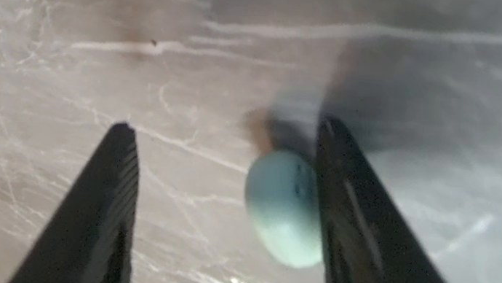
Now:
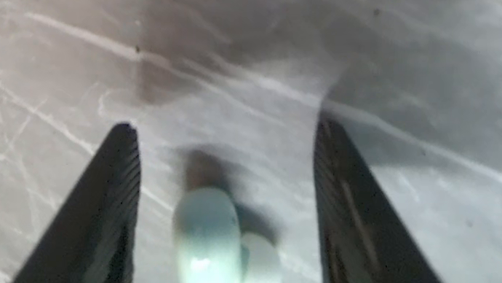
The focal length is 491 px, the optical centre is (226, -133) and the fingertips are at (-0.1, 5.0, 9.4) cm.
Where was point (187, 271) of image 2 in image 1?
[269, 242]
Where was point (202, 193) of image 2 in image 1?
[271, 159]
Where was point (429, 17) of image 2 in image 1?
out of view
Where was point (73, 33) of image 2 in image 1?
[107, 47]
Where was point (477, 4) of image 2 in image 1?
out of view
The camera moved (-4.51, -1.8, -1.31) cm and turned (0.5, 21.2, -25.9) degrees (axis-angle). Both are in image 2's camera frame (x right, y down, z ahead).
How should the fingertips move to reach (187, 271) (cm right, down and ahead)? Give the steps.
Same point in image 1: (269, 242)
Lens distortion: small
Corrected for the turn = (269, 242) rotated by (-0.5, -21.2, 25.9) degrees = (-105, 225)
Parallax in x = -105 - 187 = -292 px
Pixels from centre = -105 - 226 = -331 px
Depth = (focal length · move right - pixels from centre · move ahead) / parallax = (491 · (-4.51) - (-331) · (-1.31)) / (-292) = (-2214.41 - 433.61) / (-292) = -2648.02 / (-292) = 9.1 cm
Right of the camera ≈ -0.7 cm
Down from the camera ≈ 7.0 cm
Offset = (right, down, depth) - fingertips = (-0.7, 7.0, 9.1) - (-0.1, 5.0, 9.4) = (-0.6, 2.0, -0.3) cm
Would the fingertips close on that exact spot? maybe
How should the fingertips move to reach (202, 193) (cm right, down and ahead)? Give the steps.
Same point in image 1: (271, 159)
Lens distortion: small
Corrected for the turn = (271, 159) rotated by (-0.5, -21.2, 25.9) degrees = (-58, 137)
Parallax in x = -58 - 202 = -260 px
Pixels from centre = -58 - 226 = -284 px
Depth = (focal length · move right - pixels from centre · move ahead) / parallax = (491 · (-4.51) - (-284) · (-1.31)) / (-260) = (-2214.41 - 372.04) / (-260) = -2586.45 / (-260) = 9.9 cm
Right of the camera ≈ -0.5 cm
Down from the camera ≈ 6.2 cm
Offset = (right, down, depth) - fingertips = (-0.5, 6.2, 9.9) - (-0.1, 5.0, 9.4) = (-0.4, 1.2, 0.5) cm
Would the fingertips close on that exact spot? maybe
